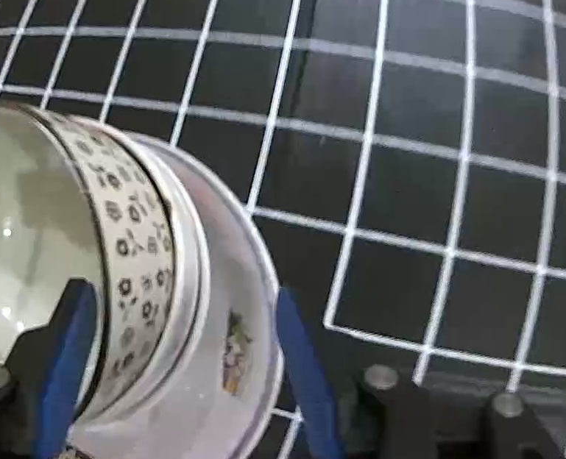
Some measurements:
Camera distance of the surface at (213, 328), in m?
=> roughly 0.199 meters
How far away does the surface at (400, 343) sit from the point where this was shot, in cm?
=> roughly 20.9 centimeters
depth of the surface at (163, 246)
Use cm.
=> roughly 11.8 centimeters
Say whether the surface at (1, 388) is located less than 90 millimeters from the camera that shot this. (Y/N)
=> Y
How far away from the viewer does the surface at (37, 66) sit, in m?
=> roughly 0.262 meters
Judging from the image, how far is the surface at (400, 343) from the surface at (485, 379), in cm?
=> roughly 5.0 centimeters
